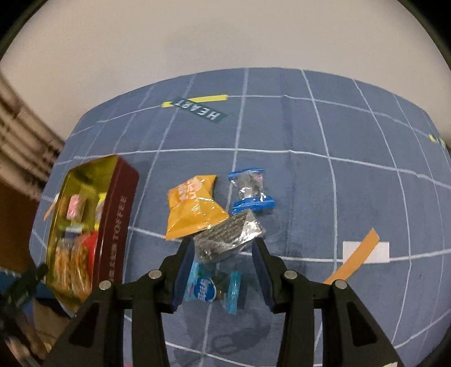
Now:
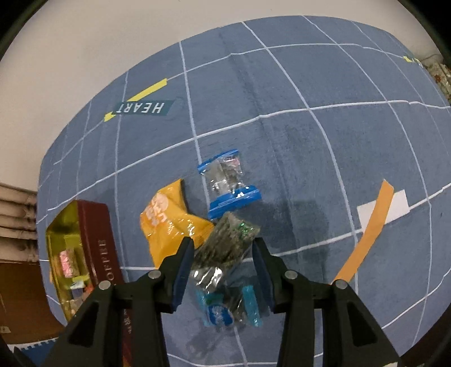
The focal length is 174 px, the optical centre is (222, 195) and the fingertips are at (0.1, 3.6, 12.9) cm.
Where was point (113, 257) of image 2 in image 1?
[126, 215]
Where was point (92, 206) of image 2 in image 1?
[128, 167]
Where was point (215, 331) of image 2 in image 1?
[191, 306]
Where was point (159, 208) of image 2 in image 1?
[192, 188]
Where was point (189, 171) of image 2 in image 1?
[223, 172]
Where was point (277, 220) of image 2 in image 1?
[277, 230]
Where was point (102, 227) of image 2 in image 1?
[128, 187]
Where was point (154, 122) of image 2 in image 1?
[206, 125]
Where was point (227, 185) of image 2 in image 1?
[251, 191]
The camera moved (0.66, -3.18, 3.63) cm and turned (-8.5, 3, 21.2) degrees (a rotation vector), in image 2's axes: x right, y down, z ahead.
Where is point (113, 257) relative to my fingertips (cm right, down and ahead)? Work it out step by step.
Same point in image 1: (126, 215)
Lens distortion: too large to triangulate
Depth ≈ 17.7 cm
Right of the camera ≈ -13.7 cm
Down from the camera ≈ 7.9 cm
From the fingertips = (right, down, depth) - fingertips = (-13.7, 7.9, 17.7) - (0.1, 3.6, 12.9) = (-13.8, 4.3, 4.8) cm
Is that point where the fingertips would close? no
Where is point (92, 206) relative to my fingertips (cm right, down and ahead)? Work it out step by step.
Same point in image 1: (128, 167)
Lens distortion: noticeable, but triangulation still works here
With the camera's turn undone = (128, 167) rotated by (8.5, -3, -21.2) degrees = (105, 179)
Disparity in y = 179 - 206 = -27 px
Pixels from centre = 179 - 195 = -16 px
Depth = (focal length * move down - pixels from centre * move ahead) / disparity = (174 * (-3.18) - (-16) * 3.63) / (-27) = (-553.32 - (-58.08)) / (-27) = -495.24 / (-27) = 18.3 cm
Right of the camera ≈ -17.2 cm
Down from the camera ≈ 1.5 cm
From the fingertips = (right, down, depth) - fingertips = (-17.2, 1.5, 18.3) - (0.1, 3.6, 12.9) = (-17.3, -2.1, 5.4) cm
Is that point where the fingertips would close? no
